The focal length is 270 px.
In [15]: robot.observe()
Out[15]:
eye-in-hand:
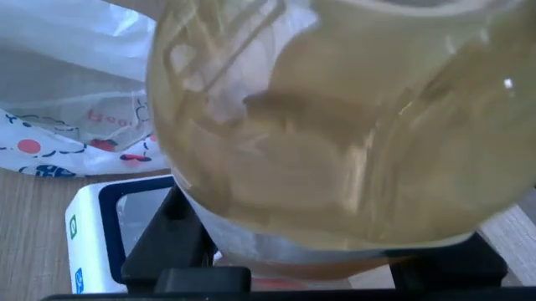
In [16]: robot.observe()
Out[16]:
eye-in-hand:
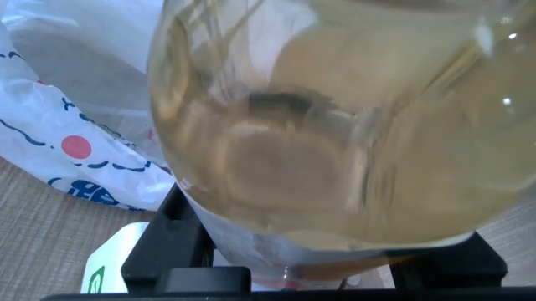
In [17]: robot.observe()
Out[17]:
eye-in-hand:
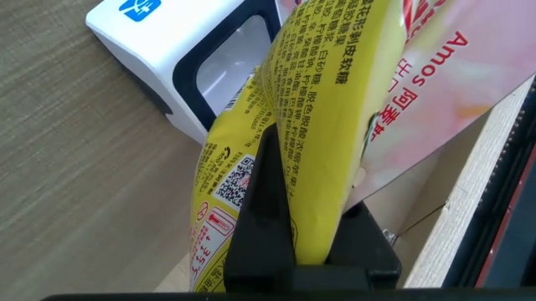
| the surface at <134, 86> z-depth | 20.7 centimetres |
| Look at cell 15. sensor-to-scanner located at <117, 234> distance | 23.2 centimetres |
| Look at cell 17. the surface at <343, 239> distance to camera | 7.2 centimetres |
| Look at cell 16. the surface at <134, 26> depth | 28.5 centimetres |
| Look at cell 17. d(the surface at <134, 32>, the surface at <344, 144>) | 13.0 centimetres |
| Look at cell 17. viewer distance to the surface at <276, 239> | 7.0 centimetres |
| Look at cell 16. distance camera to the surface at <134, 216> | 21.5 centimetres |
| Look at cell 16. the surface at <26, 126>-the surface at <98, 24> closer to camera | the surface at <26, 126> |
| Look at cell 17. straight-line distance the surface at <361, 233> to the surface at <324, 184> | 2.2 centimetres |
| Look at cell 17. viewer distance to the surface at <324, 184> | 6.4 centimetres |
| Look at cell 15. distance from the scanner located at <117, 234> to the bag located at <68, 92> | 22.0 centimetres |
